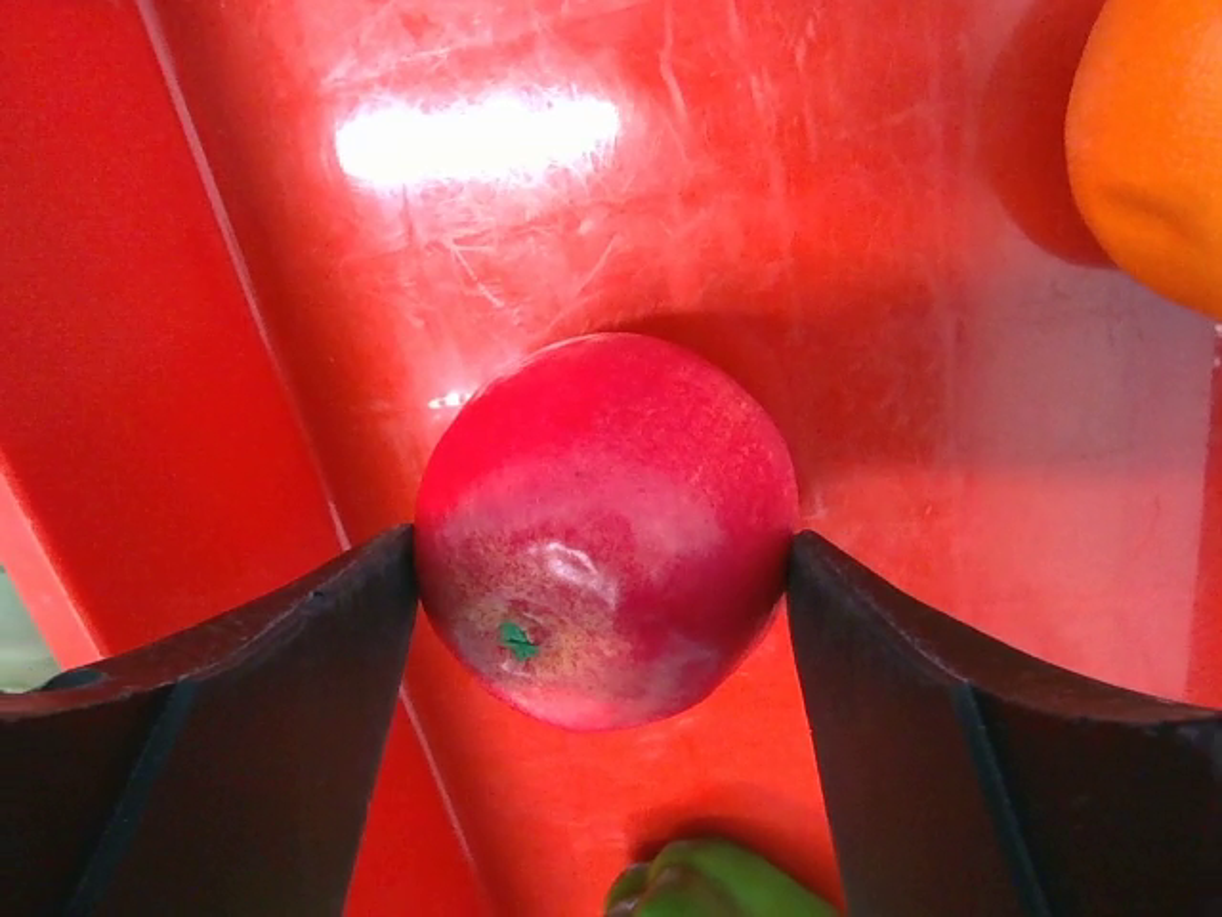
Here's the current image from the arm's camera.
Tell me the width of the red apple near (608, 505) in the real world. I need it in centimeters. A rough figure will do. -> 7 cm
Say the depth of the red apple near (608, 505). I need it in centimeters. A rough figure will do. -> 12 cm
